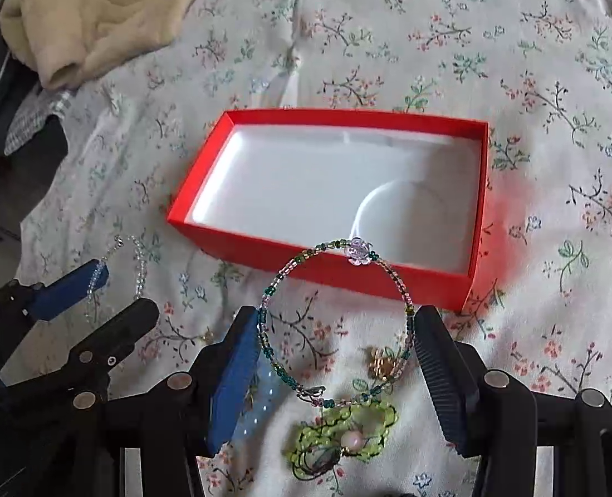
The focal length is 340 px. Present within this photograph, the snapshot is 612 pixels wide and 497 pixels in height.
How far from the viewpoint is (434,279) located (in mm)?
148

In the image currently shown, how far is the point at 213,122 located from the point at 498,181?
258mm

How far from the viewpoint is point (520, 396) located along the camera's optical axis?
6.3 centimetres

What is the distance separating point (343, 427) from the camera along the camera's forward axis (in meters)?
0.179

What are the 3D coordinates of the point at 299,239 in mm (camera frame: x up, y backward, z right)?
(5, -198, -4)

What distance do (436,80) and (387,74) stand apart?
0.144 feet

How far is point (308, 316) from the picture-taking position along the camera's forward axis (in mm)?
208

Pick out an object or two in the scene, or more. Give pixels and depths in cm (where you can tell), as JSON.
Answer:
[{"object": "floral bedspread", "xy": [601, 128], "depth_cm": 17.9}, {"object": "gold charm", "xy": [383, 360], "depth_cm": 18.8}, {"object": "red box", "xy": [328, 260]}]

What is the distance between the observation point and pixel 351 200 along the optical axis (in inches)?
7.76

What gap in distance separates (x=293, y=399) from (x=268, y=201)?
0.124m

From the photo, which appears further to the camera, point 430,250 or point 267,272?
point 267,272

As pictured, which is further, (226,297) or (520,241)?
(226,297)

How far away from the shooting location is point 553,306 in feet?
0.523

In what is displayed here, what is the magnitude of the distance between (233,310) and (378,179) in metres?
0.129

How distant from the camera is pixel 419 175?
186 mm

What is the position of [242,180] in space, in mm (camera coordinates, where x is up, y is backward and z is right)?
(46, -229, -44)

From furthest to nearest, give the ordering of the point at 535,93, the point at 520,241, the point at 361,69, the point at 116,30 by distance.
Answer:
the point at 116,30 > the point at 361,69 > the point at 535,93 > the point at 520,241

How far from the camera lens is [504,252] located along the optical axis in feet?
0.596
